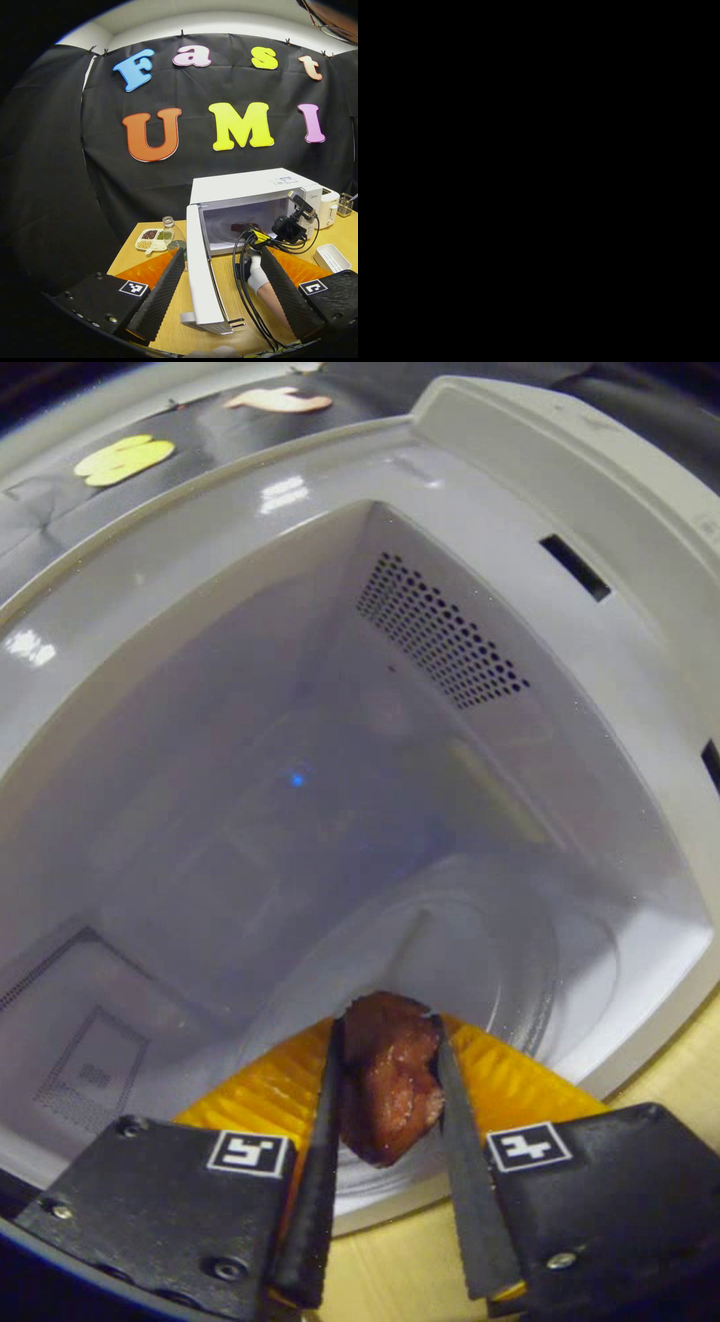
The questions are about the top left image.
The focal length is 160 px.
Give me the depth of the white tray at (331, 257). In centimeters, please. 24.8
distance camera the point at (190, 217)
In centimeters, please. 33.0
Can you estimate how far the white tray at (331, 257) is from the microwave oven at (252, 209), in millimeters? 385
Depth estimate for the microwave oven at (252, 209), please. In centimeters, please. 57.9
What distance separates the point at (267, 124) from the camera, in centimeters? 71.0
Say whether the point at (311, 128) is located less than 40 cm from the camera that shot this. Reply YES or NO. NO
